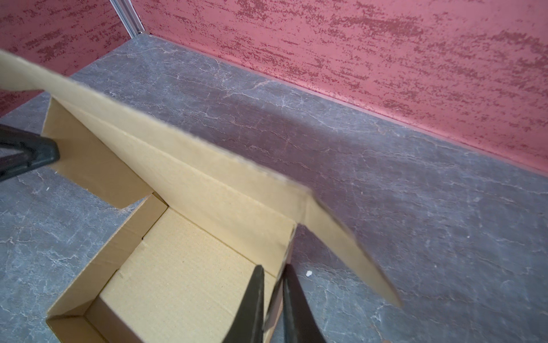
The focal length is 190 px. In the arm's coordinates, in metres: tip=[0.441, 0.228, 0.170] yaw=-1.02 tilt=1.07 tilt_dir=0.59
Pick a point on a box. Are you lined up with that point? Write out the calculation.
Box: at (164, 300)
Going straight down, the gripper lands at: (277, 295)
Error right in the image ~ -0.131 m
Error up in the image ~ -0.004 m
Image right, in the arm's axes = (cos(yaw), sin(yaw)) = (cos(-1.02), sin(-1.02)) = (0.523, -0.852)
Image up, in the arm's axes = (-sin(yaw), cos(yaw)) = (0.852, 0.523)
Move = error right * image right + error up * image up = -0.131 * (0.523, -0.852) + (-0.004) * (0.852, 0.523) = (-0.072, 0.110) m
Target = tip + move = (0.441, 0.228) + (-0.072, 0.110) = (0.369, 0.338) m
Distance to move = sqrt((-0.072)**2 + 0.110**2) = 0.131 m
Lined up (within 0.02 m)? 0.131 >= 0.02, so no
